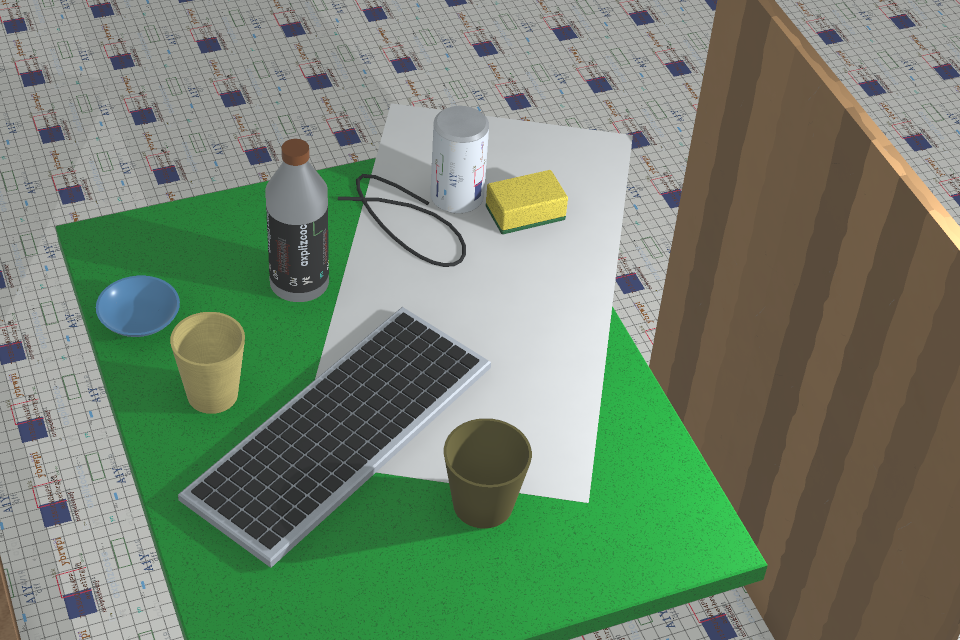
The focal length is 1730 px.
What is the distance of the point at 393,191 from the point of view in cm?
213.7

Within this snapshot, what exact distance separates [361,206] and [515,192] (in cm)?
19.0

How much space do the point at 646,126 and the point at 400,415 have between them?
1562mm

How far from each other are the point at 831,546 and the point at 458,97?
1.375 metres

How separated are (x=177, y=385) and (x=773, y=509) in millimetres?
925

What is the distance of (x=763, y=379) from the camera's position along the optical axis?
7.720 ft

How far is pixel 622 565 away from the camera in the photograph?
176.9 cm

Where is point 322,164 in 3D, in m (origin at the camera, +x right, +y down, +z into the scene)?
(-0.289, -0.285, 3.176)

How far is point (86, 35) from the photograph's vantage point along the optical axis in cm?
339.9

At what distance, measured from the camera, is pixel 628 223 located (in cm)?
311.2

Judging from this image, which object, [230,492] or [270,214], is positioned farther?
[270,214]

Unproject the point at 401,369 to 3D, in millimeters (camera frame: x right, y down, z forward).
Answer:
(-87, 55, 1916)

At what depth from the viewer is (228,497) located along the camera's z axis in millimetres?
1780

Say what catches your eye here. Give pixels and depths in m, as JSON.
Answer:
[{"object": "cup", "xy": [486, 464], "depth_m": 1.815}, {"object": "sponge", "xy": [526, 201], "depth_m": 2.082}]

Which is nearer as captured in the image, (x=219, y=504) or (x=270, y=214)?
(x=219, y=504)

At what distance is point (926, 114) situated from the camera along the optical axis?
3372 millimetres

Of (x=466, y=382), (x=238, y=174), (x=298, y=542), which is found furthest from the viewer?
(x=238, y=174)

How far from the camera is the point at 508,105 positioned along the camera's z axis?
130.77 inches
